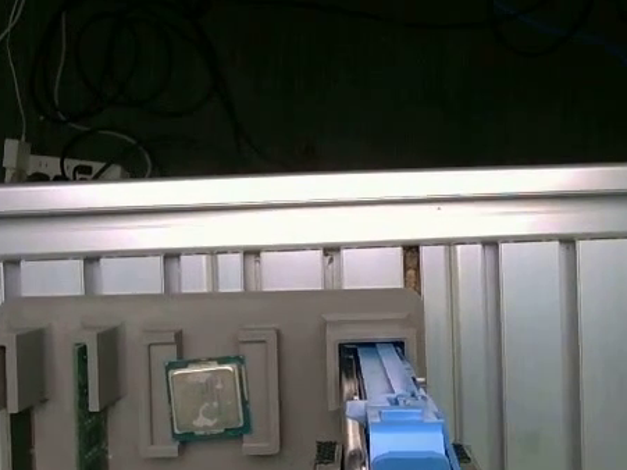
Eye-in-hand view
* **more distant of point <143, 123> / the chip at <205, 398>:** point <143, 123>
* **camera-to-point <232, 163> distance (centimetres):** 112
* **sensor-to-point <323, 465> distance (centimetres):** 13
* **3D distance between point <232, 163> and the chip at <205, 398> (centimetres):** 90
* **nearer of point <270, 335> and the clamped disk at <409, 460>:** clamped disk at <409, 460>
* **farther one between point <414, 466> and point <562, 371>:** point <562, 371>
